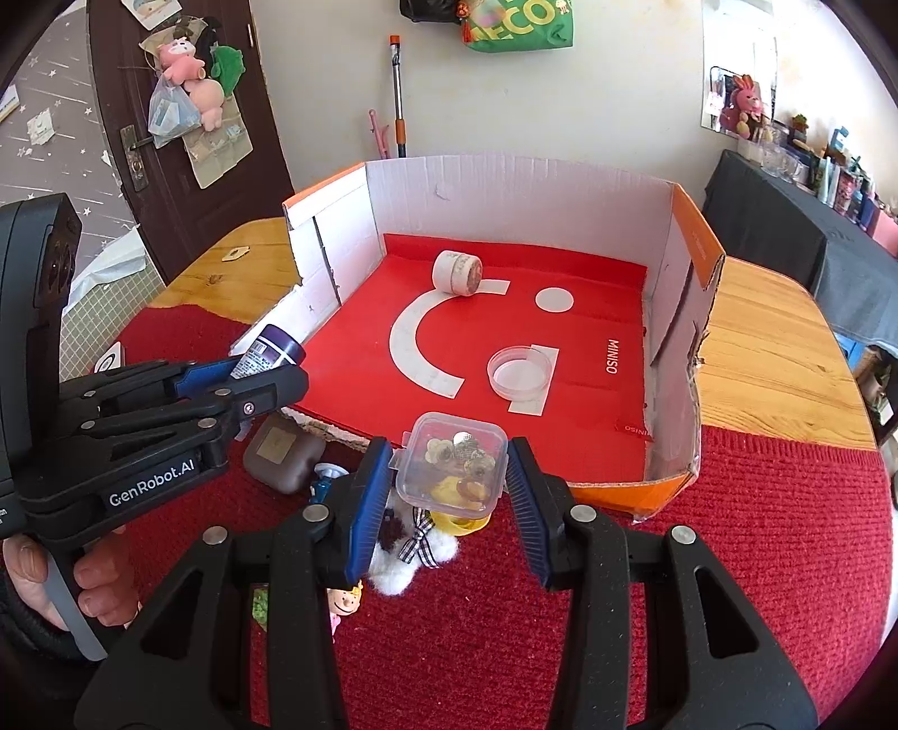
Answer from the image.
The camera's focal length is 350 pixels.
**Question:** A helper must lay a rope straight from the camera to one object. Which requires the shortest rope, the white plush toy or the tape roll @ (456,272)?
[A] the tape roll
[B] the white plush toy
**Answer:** B

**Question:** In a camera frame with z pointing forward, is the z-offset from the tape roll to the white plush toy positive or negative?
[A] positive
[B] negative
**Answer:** B

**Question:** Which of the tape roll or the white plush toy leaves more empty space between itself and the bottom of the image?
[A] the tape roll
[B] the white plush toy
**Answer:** A

